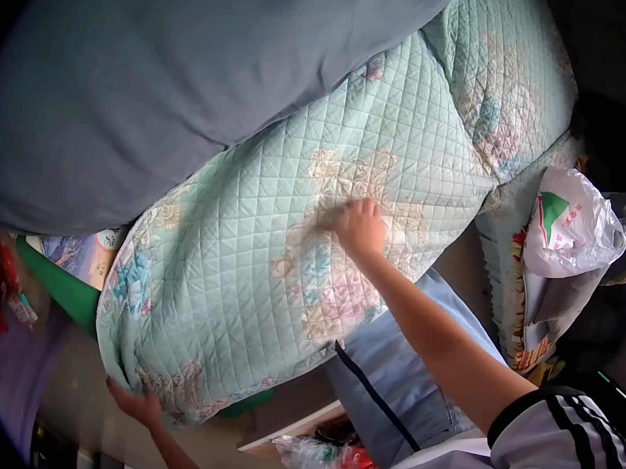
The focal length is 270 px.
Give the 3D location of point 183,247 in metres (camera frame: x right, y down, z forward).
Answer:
(-0.229, 0.022, 0.430)

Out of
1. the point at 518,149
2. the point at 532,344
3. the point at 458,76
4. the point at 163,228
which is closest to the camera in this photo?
the point at 163,228

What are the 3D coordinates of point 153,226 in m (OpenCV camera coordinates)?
(-0.273, -0.013, 0.394)

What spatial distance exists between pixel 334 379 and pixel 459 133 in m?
0.638

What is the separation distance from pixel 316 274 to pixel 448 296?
0.390 meters

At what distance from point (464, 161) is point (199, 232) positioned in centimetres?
58.6

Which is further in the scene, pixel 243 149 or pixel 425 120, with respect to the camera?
pixel 425 120

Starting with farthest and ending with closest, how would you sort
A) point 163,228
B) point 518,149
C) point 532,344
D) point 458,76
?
point 532,344
point 518,149
point 458,76
point 163,228

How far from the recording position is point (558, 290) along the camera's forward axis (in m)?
0.732

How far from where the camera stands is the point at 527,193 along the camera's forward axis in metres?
0.642

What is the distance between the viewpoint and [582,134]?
0.603 m

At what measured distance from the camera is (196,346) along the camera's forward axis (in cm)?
47.5

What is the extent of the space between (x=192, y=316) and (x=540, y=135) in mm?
1032

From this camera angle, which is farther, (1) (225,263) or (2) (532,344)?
(2) (532,344)

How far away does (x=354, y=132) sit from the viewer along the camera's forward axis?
462mm

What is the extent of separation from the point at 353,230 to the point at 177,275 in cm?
32.3

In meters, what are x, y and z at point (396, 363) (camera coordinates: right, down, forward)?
(0.163, 0.270, 0.489)

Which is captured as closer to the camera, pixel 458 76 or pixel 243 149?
pixel 243 149

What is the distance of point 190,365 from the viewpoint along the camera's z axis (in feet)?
1.536

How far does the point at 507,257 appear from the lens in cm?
77.4

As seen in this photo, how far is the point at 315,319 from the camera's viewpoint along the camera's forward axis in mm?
529

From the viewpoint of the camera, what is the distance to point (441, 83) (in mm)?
480

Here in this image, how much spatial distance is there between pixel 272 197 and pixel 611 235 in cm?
107.3
